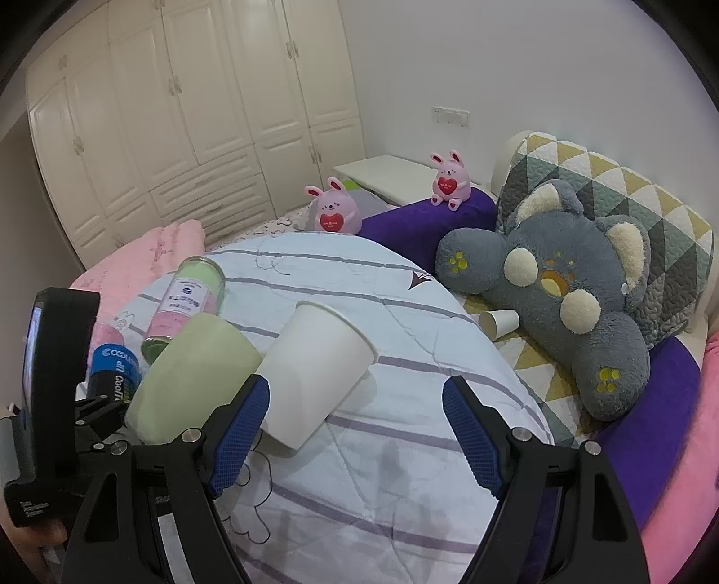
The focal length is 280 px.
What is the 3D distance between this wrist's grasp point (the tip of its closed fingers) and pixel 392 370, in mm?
90

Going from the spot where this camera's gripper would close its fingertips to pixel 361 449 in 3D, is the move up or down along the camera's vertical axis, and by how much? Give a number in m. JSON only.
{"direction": "down", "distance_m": 0.060}

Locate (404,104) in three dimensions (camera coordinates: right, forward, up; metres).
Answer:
(0.272, 1.215, 1.124)

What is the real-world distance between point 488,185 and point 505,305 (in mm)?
447

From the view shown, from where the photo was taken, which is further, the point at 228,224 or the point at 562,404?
the point at 228,224

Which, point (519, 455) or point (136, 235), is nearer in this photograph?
point (519, 455)

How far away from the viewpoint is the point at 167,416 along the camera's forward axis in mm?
135

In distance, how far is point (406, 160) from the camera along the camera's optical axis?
146.9 centimetres

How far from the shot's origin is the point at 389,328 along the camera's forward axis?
247mm

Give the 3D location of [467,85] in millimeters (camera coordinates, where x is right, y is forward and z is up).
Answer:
(462, 798, 917)

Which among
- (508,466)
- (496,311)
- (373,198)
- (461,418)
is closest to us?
(508,466)

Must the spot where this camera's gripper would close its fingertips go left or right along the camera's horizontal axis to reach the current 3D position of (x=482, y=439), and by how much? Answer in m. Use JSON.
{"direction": "right", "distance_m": 0.039}

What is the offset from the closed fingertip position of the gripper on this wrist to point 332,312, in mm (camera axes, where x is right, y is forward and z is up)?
(-16, 48, 33)

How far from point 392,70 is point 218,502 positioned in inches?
70.04

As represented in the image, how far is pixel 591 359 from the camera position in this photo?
38.9cm

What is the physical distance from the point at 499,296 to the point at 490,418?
628 mm

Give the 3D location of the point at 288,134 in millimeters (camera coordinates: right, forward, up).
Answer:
(-449, 1576, 1176)

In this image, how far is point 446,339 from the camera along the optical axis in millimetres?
228

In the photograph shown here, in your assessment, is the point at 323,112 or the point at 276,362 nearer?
the point at 276,362

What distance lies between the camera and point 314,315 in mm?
178

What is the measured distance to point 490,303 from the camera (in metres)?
0.67

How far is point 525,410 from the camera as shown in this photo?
189 mm

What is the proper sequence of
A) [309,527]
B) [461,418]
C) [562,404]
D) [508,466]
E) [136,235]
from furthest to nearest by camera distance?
[136,235] → [562,404] → [309,527] → [461,418] → [508,466]

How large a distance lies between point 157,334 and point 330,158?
1.95 m

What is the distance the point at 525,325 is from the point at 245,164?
182.1 centimetres

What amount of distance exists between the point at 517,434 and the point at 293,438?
0.13 metres

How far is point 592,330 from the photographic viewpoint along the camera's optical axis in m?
0.40
